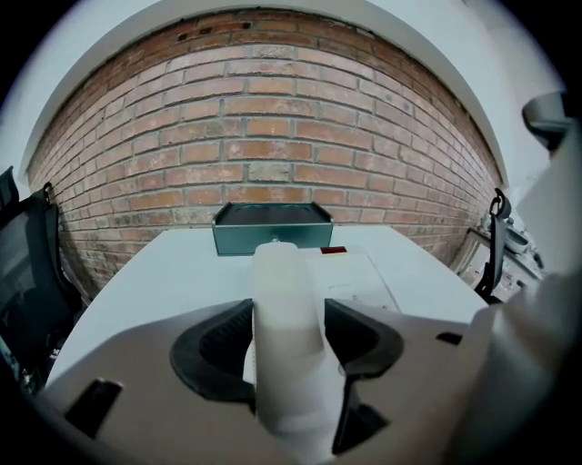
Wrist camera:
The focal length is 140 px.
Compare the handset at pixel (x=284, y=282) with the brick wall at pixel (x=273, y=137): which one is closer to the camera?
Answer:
The handset
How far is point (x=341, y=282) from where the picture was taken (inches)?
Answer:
6 in
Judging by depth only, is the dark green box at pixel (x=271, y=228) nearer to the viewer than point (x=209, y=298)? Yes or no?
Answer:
No
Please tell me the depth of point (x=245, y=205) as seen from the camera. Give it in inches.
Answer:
14 in
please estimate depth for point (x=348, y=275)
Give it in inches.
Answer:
6 in
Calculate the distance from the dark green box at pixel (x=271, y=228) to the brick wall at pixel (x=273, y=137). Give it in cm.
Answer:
24 cm
